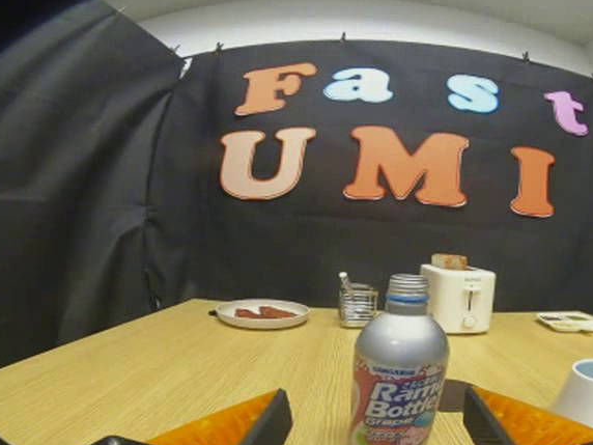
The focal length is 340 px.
Prompt: Which of pixel [150, 271] and the upright bottle at [399, 378] is at the greater distance from the camera? Return JSON.
Response: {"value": "pixel [150, 271]"}

Prompt: Measure pixel [378, 260] to the upright bottle at [399, 378], straight line. I need it in inches. Return JSON.
Response: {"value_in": 25.5}

Prompt: Estimate depth: pixel [228, 419]. I need it in inches. Return JSON.
Response: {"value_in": 4.2}

Prompt: Could you estimate how far pixel [163, 162] is from the camera in inches? Return JSON.
Response: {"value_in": 39.5}

Prompt: Determine whether pixel [313, 397] or pixel [294, 150] is closer to the camera. Return JSON.
Response: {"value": "pixel [313, 397]"}

Prompt: In this photo, does pixel [433, 228] lie less than 22 inches from the point the shot was taken from? Return JSON.
Response: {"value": false}

